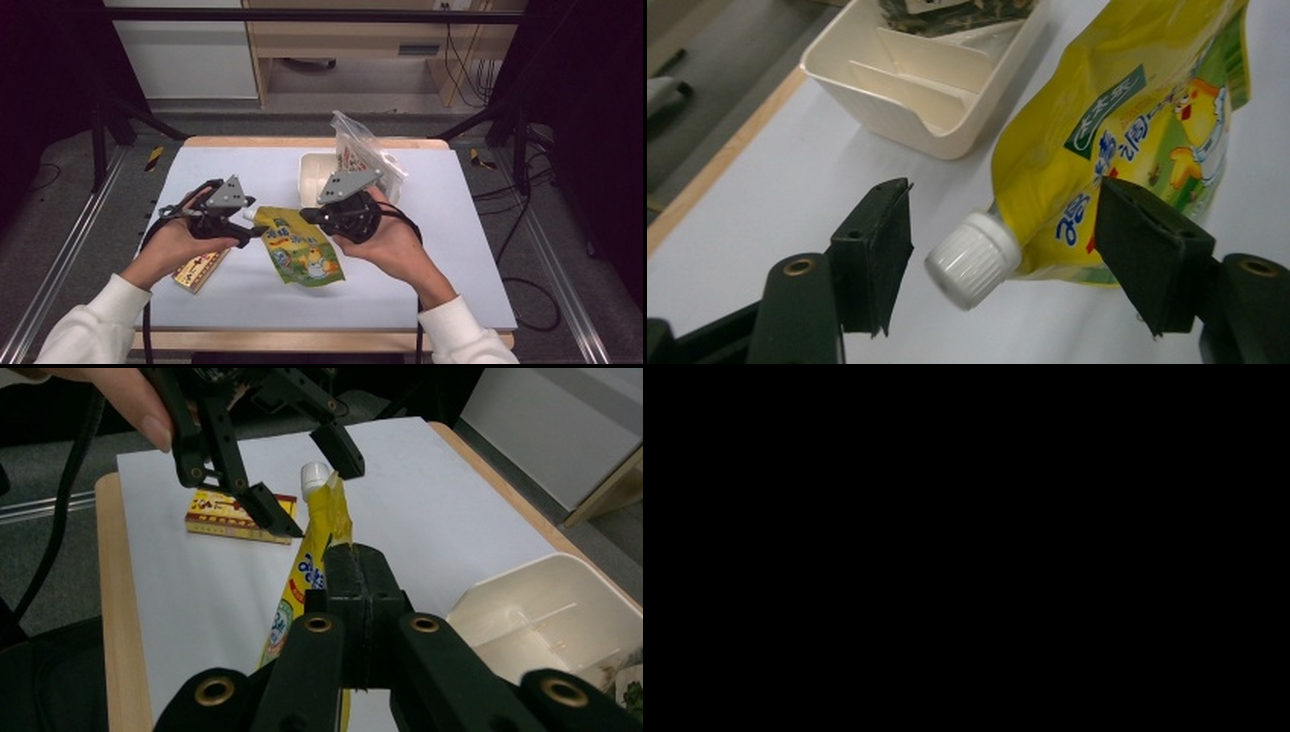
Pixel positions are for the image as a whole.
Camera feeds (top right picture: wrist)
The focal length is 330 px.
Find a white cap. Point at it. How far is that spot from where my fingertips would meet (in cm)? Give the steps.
Where the fingertips would meet: pixel (998, 200), depth ≈ 11.2 cm
White cap: pixel (973, 258), depth ≈ 8.7 cm
Ahead = object depth - fingertip depth = 8.7 - 11.2 = -2.5 cm
Right of the fingertips ≈ -0.9 cm
Down from the fingertips ≈ 1.4 cm
Total distance = √(ahead² + right² + down²) = √((-2.5)² + (-0.9)² + 1.4²) = 3.0 cm
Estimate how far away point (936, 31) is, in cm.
32.1
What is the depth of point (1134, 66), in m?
0.099
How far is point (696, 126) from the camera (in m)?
1.353
